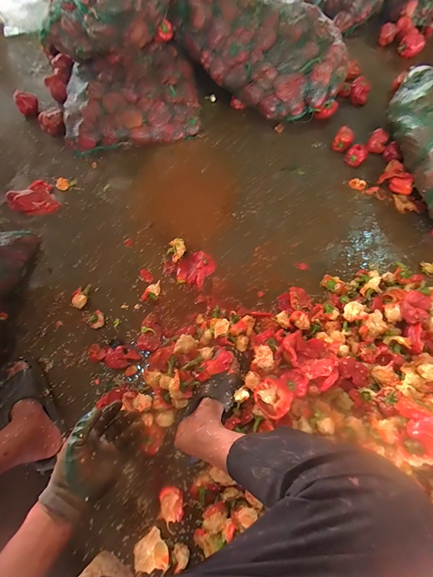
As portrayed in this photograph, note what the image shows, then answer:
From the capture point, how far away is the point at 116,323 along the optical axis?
2.795 feet

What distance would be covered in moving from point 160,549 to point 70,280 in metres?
0.734

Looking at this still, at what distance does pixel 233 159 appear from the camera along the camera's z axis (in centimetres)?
117.1

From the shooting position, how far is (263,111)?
121.4 centimetres

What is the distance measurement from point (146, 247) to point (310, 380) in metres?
0.657

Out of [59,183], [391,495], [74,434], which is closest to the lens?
[391,495]

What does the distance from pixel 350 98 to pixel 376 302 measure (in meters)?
1.046

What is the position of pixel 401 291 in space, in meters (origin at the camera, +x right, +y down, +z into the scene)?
(0.549, 0.008, 0.859)

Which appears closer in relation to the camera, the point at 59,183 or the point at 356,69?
the point at 59,183

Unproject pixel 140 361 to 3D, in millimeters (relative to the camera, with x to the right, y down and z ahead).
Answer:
(-211, 202, 797)

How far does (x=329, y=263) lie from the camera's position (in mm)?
946

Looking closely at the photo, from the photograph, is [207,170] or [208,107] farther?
[208,107]

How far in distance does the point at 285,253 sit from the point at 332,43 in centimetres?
89.5

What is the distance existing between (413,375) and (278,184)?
75.8cm

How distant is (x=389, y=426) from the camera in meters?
0.631

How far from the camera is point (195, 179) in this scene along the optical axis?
1127 millimetres

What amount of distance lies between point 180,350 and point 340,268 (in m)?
0.577

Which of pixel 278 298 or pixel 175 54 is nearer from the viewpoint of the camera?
pixel 278 298

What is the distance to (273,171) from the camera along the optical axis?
111.9 centimetres

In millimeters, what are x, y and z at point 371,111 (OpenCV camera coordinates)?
(687, -787, 1285)

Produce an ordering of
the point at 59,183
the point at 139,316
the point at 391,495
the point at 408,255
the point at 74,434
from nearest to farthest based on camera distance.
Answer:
the point at 391,495 < the point at 74,434 < the point at 139,316 < the point at 408,255 < the point at 59,183

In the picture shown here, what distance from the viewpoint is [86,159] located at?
1218 millimetres

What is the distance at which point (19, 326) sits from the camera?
82.1 cm
